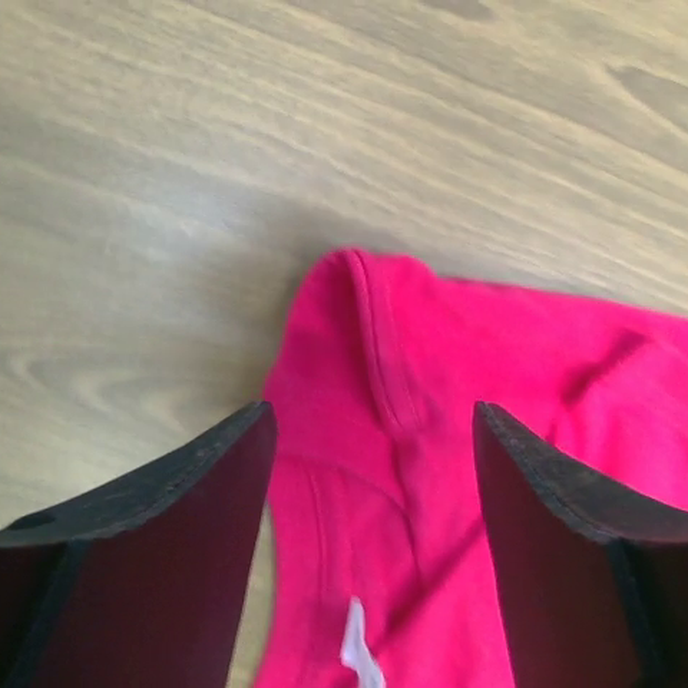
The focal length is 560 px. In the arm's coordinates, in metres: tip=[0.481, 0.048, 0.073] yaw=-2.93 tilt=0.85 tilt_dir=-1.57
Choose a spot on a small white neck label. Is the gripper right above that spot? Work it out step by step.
Small white neck label: pixel (357, 658)
Spot straight below the gripper: (349, 392)
Gap right in the image ≈ 0.004 m
Gap up in the image ≈ -0.101 m
Image right, in the arm's axes = (cos(yaw), sin(yaw)) = (cos(-2.93), sin(-2.93)) = (-0.978, -0.210)
Image up, in the arm's axes = (-sin(yaw), cos(yaw)) = (0.210, -0.978)
Move = gap right × image right + gap up × image up = 0.004 × (-0.978, -0.210) + (-0.101) × (0.210, -0.978) = (-0.025, 0.098) m
Target = tip + move = (0.481, 0.048) + (-0.025, 0.098) = (0.456, 0.146) m
Distance to move = √((-0.025)² + 0.098²) = 0.101 m
Lined up (within 0.02 m)? 0.101 ≥ 0.02, so no
